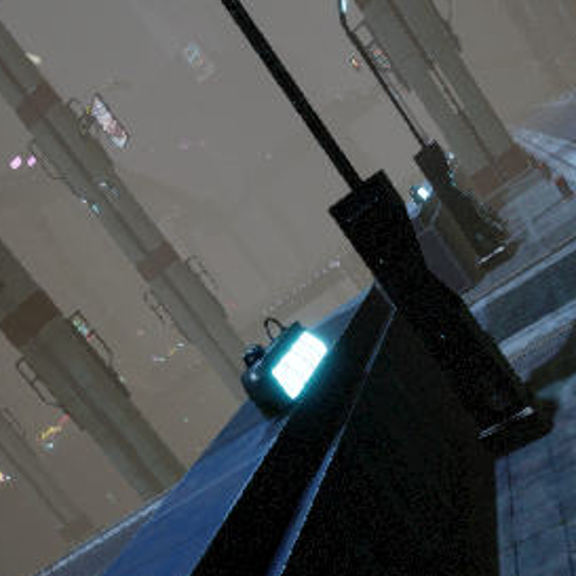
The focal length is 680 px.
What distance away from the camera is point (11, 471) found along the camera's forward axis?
130 feet

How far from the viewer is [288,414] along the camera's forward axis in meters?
4.77

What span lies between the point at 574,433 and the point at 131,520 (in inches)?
515

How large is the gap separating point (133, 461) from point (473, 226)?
15463 mm

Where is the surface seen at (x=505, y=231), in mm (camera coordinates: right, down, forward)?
(5645, -1316, 17758)

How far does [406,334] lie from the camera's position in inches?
309

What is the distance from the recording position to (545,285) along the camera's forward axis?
11.3 m

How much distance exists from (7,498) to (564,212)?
4990 centimetres

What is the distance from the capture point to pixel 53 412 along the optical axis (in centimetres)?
7664

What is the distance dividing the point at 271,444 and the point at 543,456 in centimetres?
317

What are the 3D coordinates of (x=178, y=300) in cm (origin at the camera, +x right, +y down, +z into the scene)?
(-546, 93, 3421)

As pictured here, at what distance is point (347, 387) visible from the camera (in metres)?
5.84

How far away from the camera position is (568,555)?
15.0 ft

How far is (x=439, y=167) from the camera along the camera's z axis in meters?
15.0

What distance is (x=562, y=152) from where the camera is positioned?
25718mm

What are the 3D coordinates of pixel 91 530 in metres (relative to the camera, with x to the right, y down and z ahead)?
(-11.85, 14.87, 39.32)
